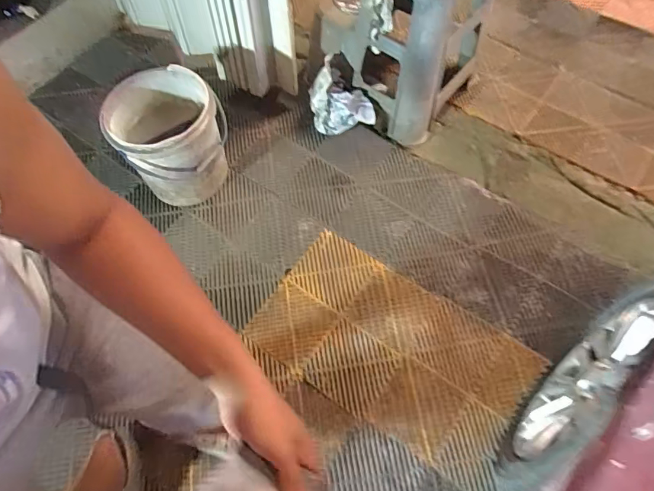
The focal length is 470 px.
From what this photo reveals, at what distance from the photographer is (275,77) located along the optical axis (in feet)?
5.07

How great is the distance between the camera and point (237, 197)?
145.8 centimetres

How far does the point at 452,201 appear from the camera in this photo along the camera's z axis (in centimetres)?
147.3

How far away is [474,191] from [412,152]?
0.24m

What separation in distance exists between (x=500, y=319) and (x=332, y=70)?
0.89 m

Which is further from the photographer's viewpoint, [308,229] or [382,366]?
[308,229]

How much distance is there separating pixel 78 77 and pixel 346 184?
1119 mm

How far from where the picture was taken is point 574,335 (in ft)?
4.00

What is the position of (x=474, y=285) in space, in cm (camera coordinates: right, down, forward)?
(41.9, 11.3, 133.8)

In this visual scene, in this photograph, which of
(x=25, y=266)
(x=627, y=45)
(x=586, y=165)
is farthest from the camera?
(x=627, y=45)

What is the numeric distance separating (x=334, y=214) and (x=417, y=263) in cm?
28.9

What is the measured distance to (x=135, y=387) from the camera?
24.68 inches

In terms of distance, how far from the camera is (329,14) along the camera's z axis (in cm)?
148.1

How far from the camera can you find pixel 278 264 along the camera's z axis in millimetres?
1376

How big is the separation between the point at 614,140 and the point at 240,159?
4.087 ft

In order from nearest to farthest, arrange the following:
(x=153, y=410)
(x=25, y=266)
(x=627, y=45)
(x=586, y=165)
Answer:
(x=25, y=266) → (x=153, y=410) → (x=586, y=165) → (x=627, y=45)

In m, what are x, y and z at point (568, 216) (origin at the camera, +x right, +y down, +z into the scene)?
(0.736, -0.089, 1.436)

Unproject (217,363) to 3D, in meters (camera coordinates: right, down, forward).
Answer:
(-0.111, 0.120, 0.479)

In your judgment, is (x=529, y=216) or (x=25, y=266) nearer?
(x=25, y=266)

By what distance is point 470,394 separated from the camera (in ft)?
3.91

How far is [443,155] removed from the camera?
5.103ft

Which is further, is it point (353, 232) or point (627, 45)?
point (627, 45)

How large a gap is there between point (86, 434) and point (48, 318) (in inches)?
23.61
